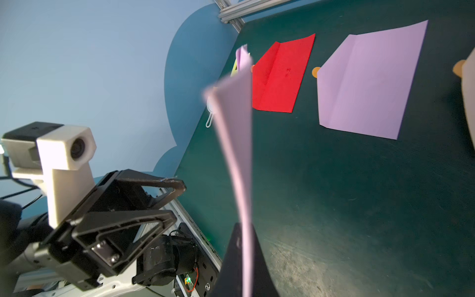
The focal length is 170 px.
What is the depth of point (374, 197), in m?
0.28
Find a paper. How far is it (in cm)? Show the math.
Pixel: (367, 73)
Edge pixels: (350, 131), (376, 31)
Span in pixels = √((376 - 350)² + (131 - 31)²) = 103 px
Real span ≈ 21.7 cm
Distance from the camera = focal length · real span / span in pixels = 170 · 21.7 / 103 = 35.8 cm
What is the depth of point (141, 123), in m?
0.58
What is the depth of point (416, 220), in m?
0.24
